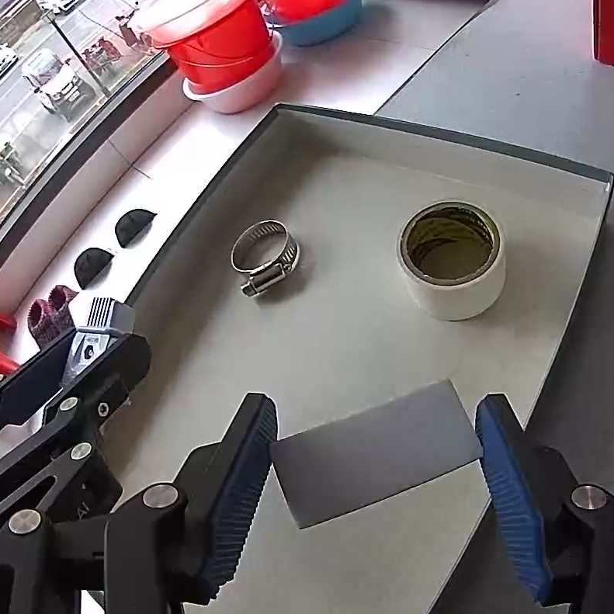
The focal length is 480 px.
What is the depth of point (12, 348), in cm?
109.5
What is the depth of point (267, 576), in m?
0.177
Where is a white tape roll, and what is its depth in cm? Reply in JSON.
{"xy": [450, 250], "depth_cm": 22.9}
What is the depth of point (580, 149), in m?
0.251
